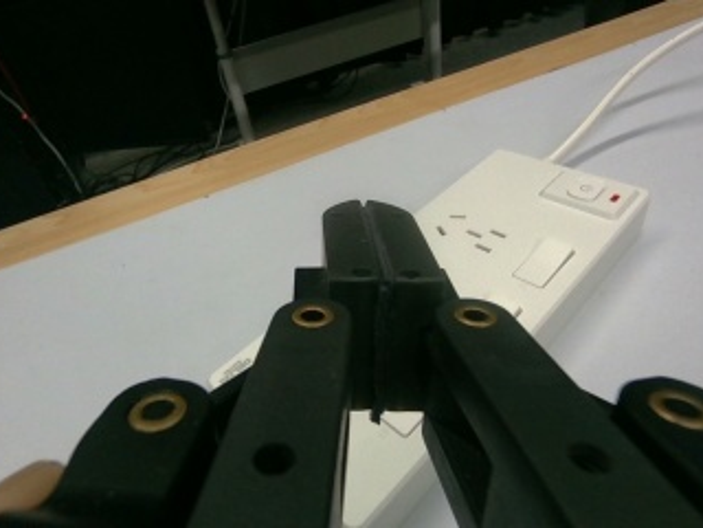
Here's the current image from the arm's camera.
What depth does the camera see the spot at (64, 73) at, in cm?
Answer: 161.0 cm
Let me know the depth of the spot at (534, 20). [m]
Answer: 2.434 m
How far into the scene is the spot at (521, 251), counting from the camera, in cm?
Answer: 22.3 cm
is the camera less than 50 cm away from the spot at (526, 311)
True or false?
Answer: True
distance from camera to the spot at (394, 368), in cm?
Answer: 9.0 cm
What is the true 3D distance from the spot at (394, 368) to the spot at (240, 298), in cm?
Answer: 18.4 cm
